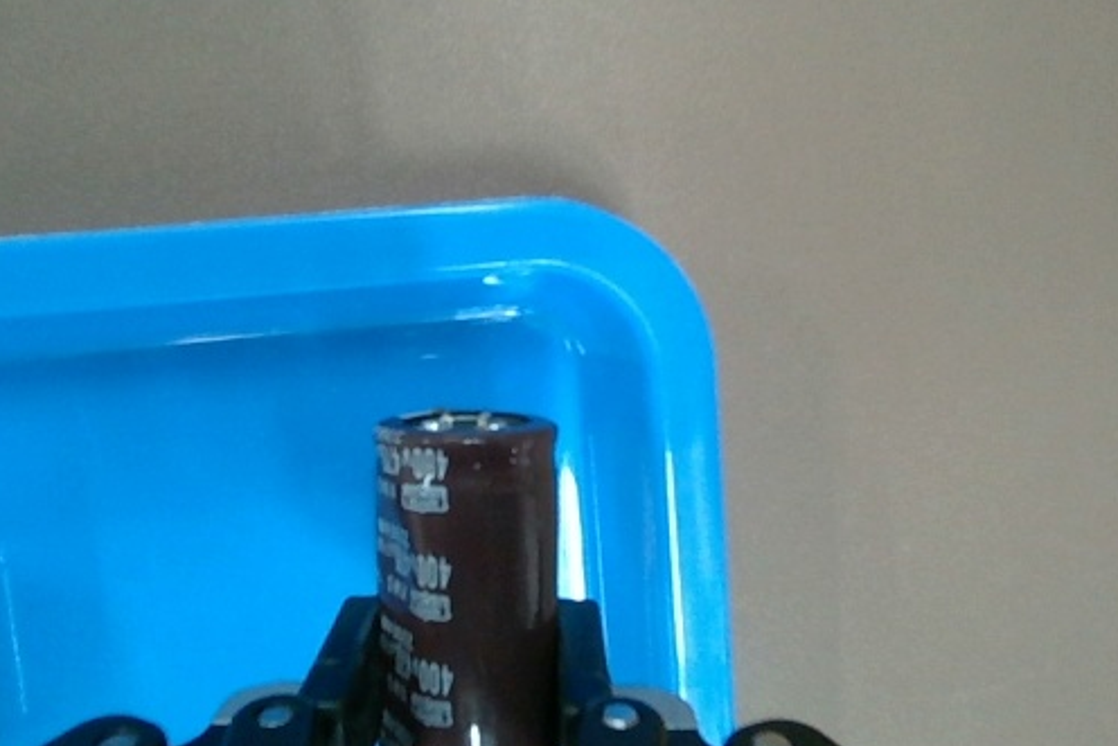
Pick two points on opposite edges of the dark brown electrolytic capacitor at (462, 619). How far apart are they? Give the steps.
Real size ≈ 2.8 cm
Opposite edges: (379, 619), (555, 619)
Apparent size = 555 − 379 = 176 px
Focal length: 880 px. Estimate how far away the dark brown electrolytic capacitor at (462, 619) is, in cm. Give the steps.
Distance = focal length × real size ÷ apparent size = 880 × 2.8 ÷ 176 = 14.0 cm
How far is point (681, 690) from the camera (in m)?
0.184
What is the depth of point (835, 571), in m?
0.221
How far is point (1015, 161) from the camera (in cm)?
21.6
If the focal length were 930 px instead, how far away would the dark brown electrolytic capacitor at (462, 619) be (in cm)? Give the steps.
Distance = focal length × real size ÷ apparent size = 930 × 2.8 ÷ 176 = 14.8 cm
